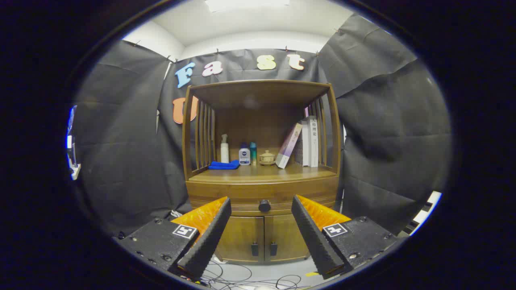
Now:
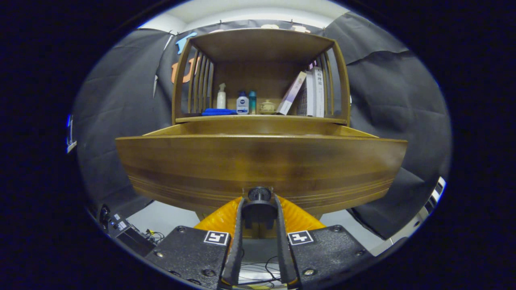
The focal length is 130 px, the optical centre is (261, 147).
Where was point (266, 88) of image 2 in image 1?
[265, 134]
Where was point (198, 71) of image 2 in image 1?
[202, 121]
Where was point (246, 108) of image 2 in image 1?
[247, 160]
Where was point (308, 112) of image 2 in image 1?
[304, 163]
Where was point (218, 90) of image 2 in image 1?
[221, 140]
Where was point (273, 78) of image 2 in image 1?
[272, 124]
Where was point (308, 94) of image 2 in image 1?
[304, 145]
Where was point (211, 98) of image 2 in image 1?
[214, 147]
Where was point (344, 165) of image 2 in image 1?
hidden
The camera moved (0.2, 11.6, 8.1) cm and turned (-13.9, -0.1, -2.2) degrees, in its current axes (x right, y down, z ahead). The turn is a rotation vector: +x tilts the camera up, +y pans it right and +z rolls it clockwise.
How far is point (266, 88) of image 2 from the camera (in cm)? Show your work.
In image 1: (265, 134)
Lens distortion: too large to triangulate
Depth by eye ≈ 62.2 cm
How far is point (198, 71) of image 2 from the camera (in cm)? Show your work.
In image 1: (202, 121)
Lens distortion: too large to triangulate
Depth by eye ≈ 39.8 cm
